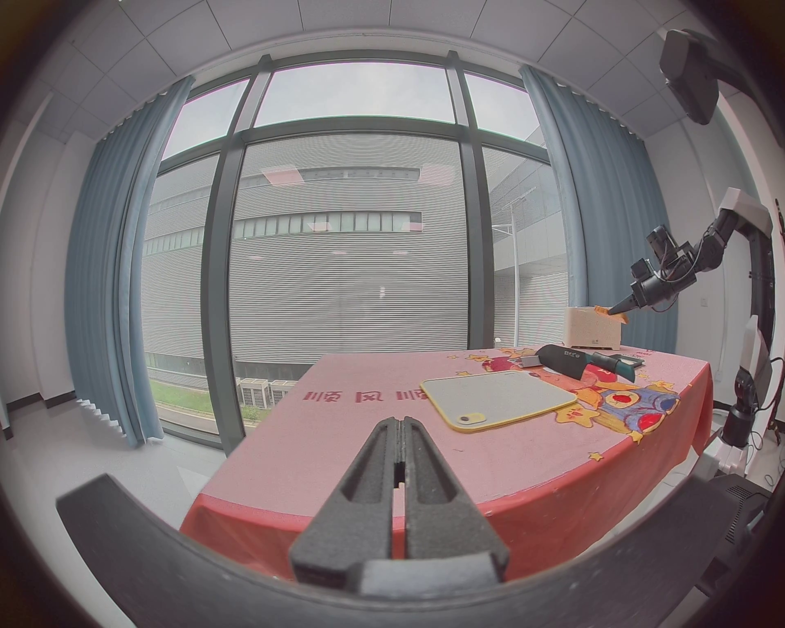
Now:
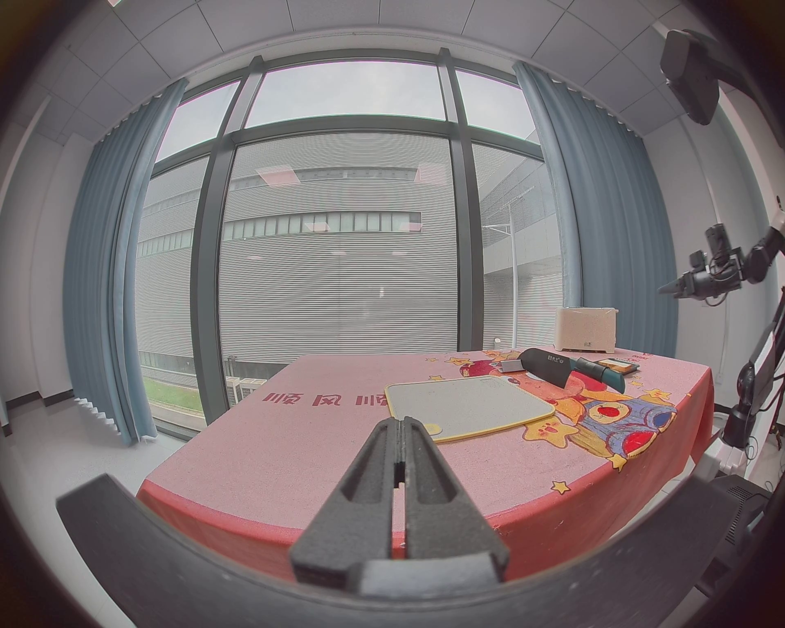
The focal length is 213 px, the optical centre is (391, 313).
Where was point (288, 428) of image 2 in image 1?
[340, 425]
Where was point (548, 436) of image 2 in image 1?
[576, 419]
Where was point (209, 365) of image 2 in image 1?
[220, 365]
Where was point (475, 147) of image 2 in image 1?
[482, 150]
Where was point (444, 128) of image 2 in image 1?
[451, 130]
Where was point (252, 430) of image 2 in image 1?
[304, 430]
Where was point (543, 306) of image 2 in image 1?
[549, 305]
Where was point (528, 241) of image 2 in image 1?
[535, 242]
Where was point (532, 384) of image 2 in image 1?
[552, 377]
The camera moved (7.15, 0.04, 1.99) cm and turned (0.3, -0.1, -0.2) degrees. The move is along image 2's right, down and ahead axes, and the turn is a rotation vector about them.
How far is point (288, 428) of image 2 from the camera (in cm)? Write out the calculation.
Match in image 1: (340, 425)
Lens distortion: too large to triangulate
Depth by eye ≈ 25.6 cm
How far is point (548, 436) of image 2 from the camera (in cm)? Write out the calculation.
Match in image 1: (576, 419)
Lens distortion: too large to triangulate
Depth by eye ≈ 21.4 cm
